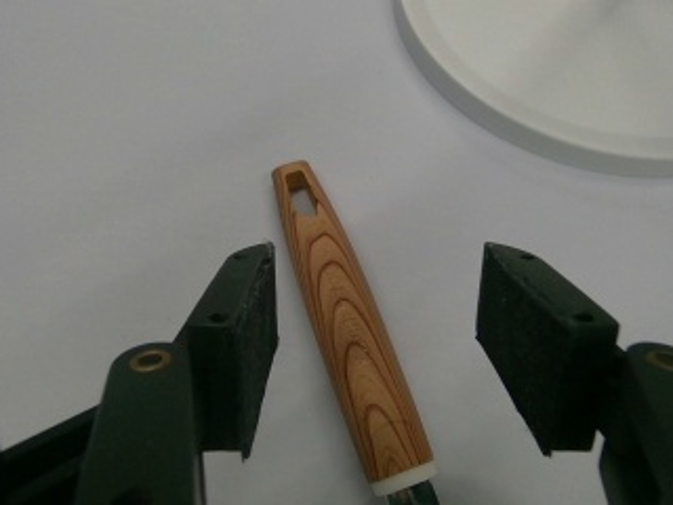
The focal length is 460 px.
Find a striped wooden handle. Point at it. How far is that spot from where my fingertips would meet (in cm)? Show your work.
Where the fingertips would meet: pixel (369, 283), depth ≈ 11.4 cm
Striped wooden handle: pixel (341, 325), depth ≈ 14.8 cm
Forward = object depth − fingertip depth = 14.8 − 11.4 = 3.4 cm
Right of the fingertips ≈ -0.6 cm
Down from the fingertips ≈ 1.6 cm
Total distance = √(forward² + right² + down²) = √(3.4² + (-0.6)² + 1.6²) = 3.8 cm
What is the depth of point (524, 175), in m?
0.19
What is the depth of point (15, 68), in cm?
22.0
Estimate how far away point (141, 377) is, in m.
0.06
